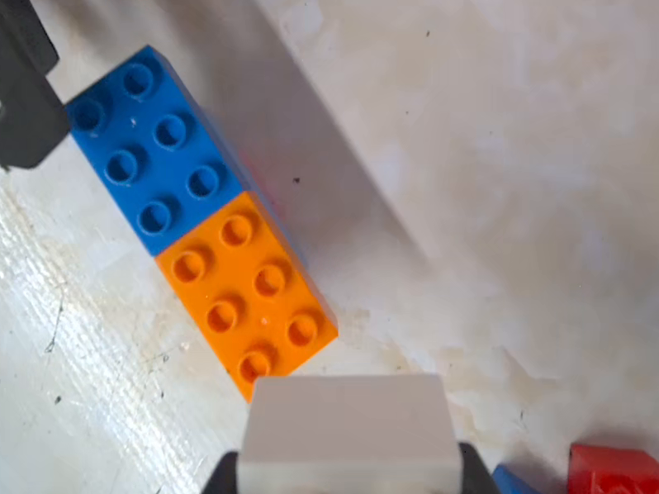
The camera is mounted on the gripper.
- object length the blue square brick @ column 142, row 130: 1.8 in
